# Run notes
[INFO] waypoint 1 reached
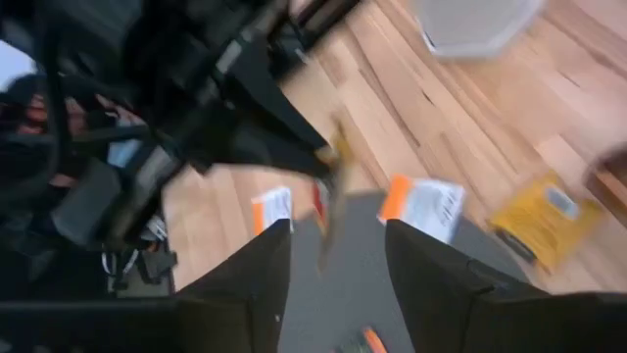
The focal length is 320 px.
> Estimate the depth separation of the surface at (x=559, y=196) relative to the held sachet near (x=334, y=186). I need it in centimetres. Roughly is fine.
~10 cm
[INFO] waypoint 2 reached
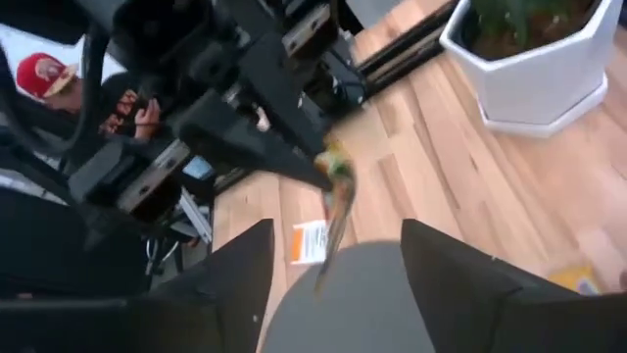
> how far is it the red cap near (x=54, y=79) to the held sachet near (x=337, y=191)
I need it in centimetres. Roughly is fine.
~169 cm
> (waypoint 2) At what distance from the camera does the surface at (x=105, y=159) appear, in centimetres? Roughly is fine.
~15 cm
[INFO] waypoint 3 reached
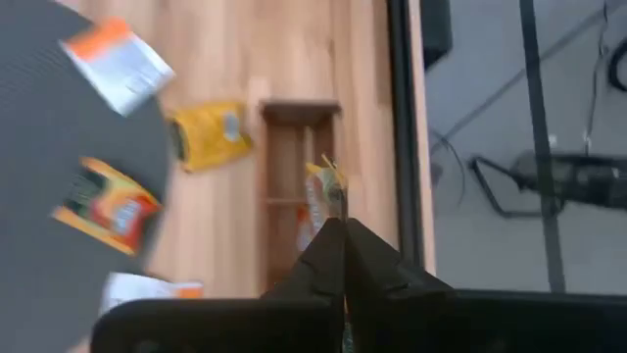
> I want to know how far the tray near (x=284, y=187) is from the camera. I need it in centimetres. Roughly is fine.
~31 cm
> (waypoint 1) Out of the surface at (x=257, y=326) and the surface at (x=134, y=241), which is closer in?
the surface at (x=257, y=326)
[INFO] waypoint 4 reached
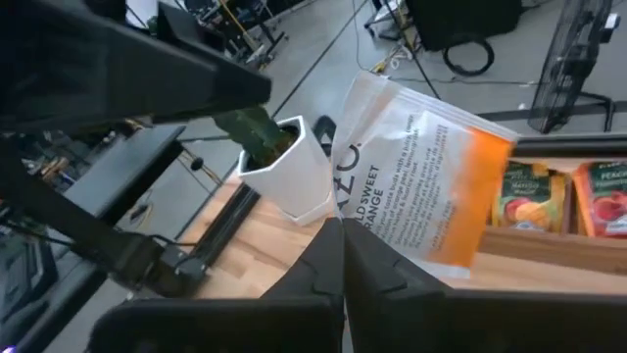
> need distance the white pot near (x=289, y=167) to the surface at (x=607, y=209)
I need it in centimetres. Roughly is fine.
~36 cm
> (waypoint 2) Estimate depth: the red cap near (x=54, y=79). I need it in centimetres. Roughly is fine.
~135 cm
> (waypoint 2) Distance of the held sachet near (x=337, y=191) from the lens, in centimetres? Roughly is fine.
~16 cm
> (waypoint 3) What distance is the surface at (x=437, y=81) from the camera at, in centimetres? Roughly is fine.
~128 cm
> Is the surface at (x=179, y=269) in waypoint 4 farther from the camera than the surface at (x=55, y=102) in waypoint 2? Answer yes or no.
no
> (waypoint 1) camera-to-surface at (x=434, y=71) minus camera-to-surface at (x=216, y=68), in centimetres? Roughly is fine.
~22 cm
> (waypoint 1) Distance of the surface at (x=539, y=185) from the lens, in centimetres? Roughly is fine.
~29 cm
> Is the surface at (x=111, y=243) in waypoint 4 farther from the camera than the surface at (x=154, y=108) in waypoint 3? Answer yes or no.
yes
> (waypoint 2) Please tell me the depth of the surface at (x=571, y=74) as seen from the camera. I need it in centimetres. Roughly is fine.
~28 cm
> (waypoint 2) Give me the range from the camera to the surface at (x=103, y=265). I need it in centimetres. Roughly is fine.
~211 cm
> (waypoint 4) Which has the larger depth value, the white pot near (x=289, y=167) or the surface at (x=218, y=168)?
the surface at (x=218, y=168)
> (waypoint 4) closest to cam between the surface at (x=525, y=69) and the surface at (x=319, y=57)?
the surface at (x=525, y=69)
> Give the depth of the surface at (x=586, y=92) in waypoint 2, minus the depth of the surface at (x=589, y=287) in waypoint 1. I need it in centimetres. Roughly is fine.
6 cm
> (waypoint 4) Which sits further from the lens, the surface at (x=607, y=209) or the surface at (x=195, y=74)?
the surface at (x=607, y=209)
